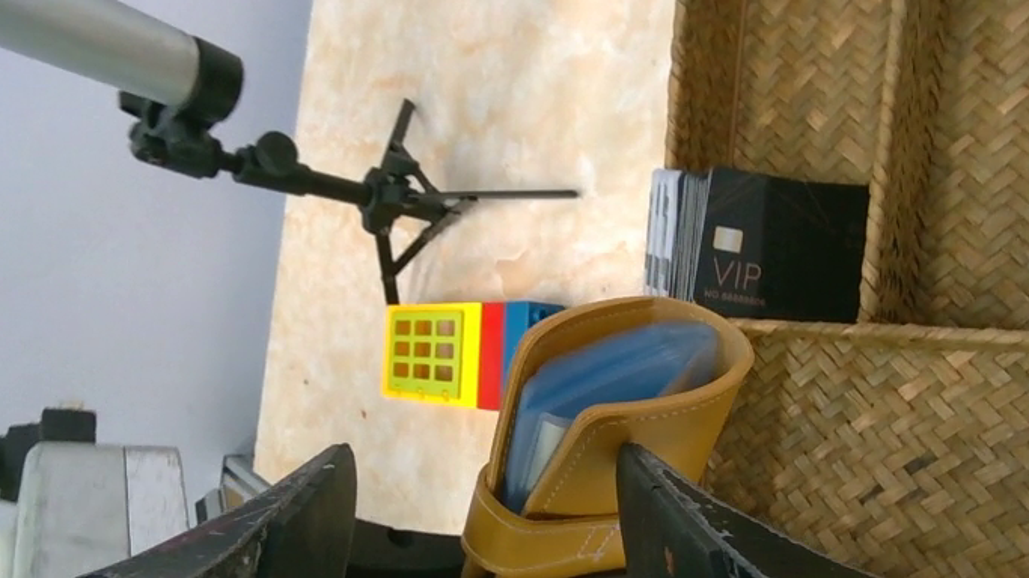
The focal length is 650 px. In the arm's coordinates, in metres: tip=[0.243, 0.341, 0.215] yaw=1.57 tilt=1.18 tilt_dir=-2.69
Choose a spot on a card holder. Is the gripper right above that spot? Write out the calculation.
Card holder: at (550, 527)
Where the gripper would land: (527, 454)
Error right in the picture ≈ -0.002 m
Error up in the picture ≈ -0.018 m
Picture right, in the arm's axes = (cos(yaw), sin(yaw)) = (cos(1.57), sin(1.57)) = (0.001, 1.000)
Picture up, in the arm's axes = (-sin(yaw), cos(yaw)) = (-1.000, 0.001)
Move = error right * picture right + error up * picture up = -0.002 * (0.001, 1.000) + (-0.018) * (-1.000, 0.001) = (0.018, -0.002) m
Goal = tip + move = (0.243, 0.341) + (0.018, -0.002) = (0.261, 0.339) m
Length of the move = sqrt(0.018^2 + (-0.002)^2) = 0.018 m
Lined up (within 0.02 m)? 0.018 < 0.02, so yes
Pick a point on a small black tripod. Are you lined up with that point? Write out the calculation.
Small black tripod: at (392, 188)
Where the gripper would land: (527, 454)
Error right in the picture ≈ -0.211 m
Error up in the picture ≈ 0.156 m
Picture right, in the arm's axes = (cos(yaw), sin(yaw)) = (cos(1.57), sin(1.57)) = (0.001, 1.000)
Picture up, in the arm's axes = (-sin(yaw), cos(yaw)) = (-1.000, 0.001)
Move = error right * picture right + error up * picture up = -0.211 * (0.001, 1.000) + 0.156 * (-1.000, 0.001) = (-0.156, -0.211) m
Goal = tip + move = (0.243, 0.341) + (-0.156, -0.211) = (0.087, 0.130) m
Length of the move = sqrt((-0.156)^2 + (-0.211)^2) = 0.262 m
Lined up (within 0.02 m)? 0.262 >= 0.02, so no
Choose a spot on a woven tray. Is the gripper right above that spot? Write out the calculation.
Woven tray: at (1010, 181)
Where the gripper would land: (527, 454)
Error right in the picture ≈ 0.078 m
Error up in the picture ≈ 0.100 m
Picture right, in the arm's axes = (cos(yaw), sin(yaw)) = (cos(1.57), sin(1.57)) = (0.001, 1.000)
Picture up, in the arm's axes = (-sin(yaw), cos(yaw)) = (-1.000, 0.001)
Move = error right * picture right + error up * picture up = 0.078 * (0.001, 1.000) + 0.100 * (-1.000, 0.001) = (-0.100, 0.078) m
Goal = tip + move = (0.243, 0.341) + (-0.100, 0.078) = (0.143, 0.419) m
Length of the move = sqrt((-0.100)^2 + 0.078^2) = 0.127 m
Lined up (within 0.02 m)? 0.127 >= 0.02, so no
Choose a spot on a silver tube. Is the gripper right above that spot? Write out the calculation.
Silver tube: at (61, 38)
Where the gripper would land: (527, 454)
Error right in the picture ≈ -0.162 m
Error up in the picture ≈ 0.149 m
Picture right, in the arm's axes = (cos(yaw), sin(yaw)) = (cos(1.57), sin(1.57)) = (0.001, 1.000)
Picture up, in the arm's axes = (-sin(yaw), cos(yaw)) = (-1.000, 0.001)
Move = error right * picture right + error up * picture up = -0.162 * (0.001, 1.000) + 0.149 * (-1.000, 0.001) = (-0.149, -0.162) m
Goal = tip + move = (0.243, 0.341) + (-0.149, -0.162) = (0.094, 0.179) m
Length of the move = sqrt((-0.149)^2 + (-0.162)^2) = 0.220 m
Lined up (within 0.02 m)? 0.220 >= 0.02, so no
